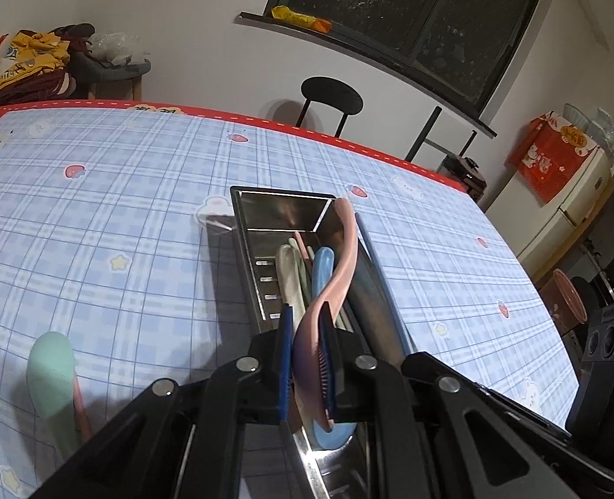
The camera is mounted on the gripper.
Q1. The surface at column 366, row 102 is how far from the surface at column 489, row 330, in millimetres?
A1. It's about 1169 mm.

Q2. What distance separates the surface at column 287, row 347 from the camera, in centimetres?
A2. Approximately 9.0 cm.

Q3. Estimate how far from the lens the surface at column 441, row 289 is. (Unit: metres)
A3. Close to 0.282 m.

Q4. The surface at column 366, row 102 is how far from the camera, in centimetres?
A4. The depth is 112.2 cm.

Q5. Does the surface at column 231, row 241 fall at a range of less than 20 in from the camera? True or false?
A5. True

